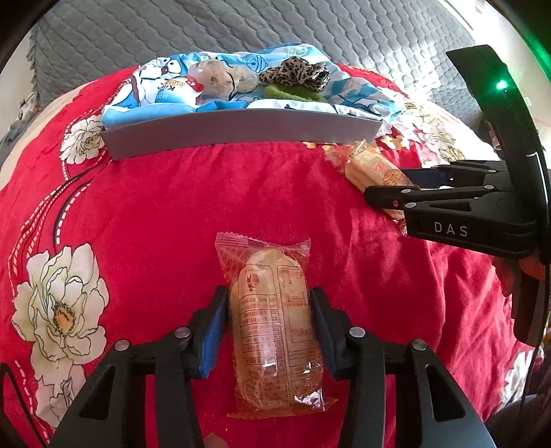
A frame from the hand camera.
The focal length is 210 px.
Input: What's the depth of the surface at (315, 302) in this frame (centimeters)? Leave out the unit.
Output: 9.9
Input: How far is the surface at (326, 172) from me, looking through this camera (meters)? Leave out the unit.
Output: 0.177
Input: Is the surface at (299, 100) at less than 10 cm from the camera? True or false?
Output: False.
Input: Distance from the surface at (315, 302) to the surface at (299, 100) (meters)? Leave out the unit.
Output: 0.206
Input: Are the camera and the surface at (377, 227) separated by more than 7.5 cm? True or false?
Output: True.
